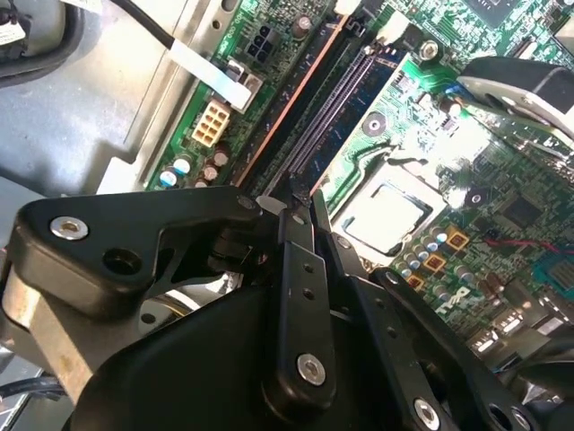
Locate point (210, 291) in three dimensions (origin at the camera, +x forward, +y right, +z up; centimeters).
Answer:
(23.1, -4.9, -5.0)

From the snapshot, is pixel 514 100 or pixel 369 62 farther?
pixel 369 62

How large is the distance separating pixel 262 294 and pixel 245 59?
0.365 feet

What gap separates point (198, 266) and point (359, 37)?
114 mm

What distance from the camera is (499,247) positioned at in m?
0.21

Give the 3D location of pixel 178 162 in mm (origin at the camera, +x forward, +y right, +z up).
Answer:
(170, -52, 25)

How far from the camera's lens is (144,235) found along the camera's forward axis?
7.9 centimetres

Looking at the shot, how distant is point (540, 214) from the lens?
201mm

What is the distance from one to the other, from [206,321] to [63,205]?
4.0 centimetres

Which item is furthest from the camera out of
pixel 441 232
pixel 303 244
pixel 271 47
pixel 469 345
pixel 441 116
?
pixel 469 345

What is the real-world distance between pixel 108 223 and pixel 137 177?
0.12 m

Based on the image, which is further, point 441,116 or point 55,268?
point 441,116

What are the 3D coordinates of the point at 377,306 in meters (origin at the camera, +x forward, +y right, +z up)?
(0.091, 0.023, -0.024)

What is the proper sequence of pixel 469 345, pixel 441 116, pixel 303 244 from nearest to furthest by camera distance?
pixel 303 244
pixel 441 116
pixel 469 345

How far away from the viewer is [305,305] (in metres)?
0.08

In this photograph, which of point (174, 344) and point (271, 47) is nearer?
point (174, 344)

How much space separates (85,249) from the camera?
0.225 ft

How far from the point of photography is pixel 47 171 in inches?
7.67

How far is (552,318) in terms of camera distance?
0.655 feet

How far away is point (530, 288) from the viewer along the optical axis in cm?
22.1

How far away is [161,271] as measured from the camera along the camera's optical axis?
0.09 meters

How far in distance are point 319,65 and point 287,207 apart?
0.07 metres
